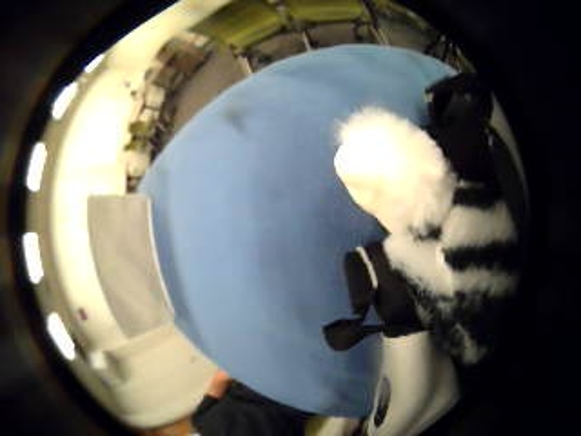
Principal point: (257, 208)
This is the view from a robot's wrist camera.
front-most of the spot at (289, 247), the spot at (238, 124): the spot at (289, 247)
